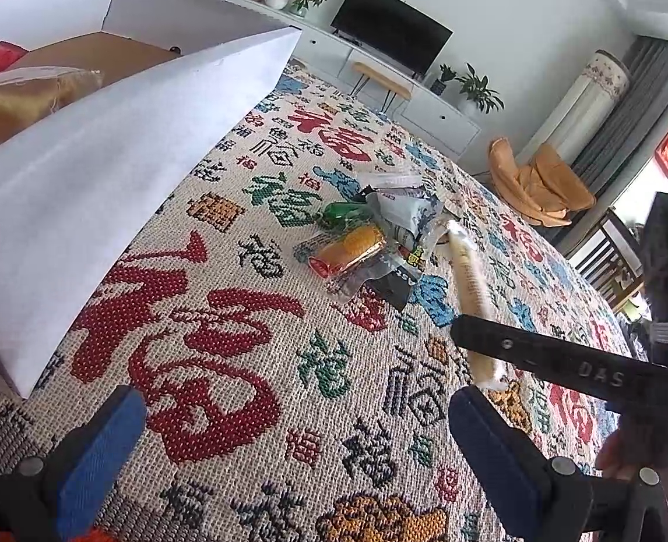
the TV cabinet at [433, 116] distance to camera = 263 cm
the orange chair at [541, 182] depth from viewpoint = 220 cm
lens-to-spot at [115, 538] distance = 9 cm
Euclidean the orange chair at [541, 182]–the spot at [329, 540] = 266 cm
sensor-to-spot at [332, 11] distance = 240 cm
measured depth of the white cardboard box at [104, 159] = 10 cm
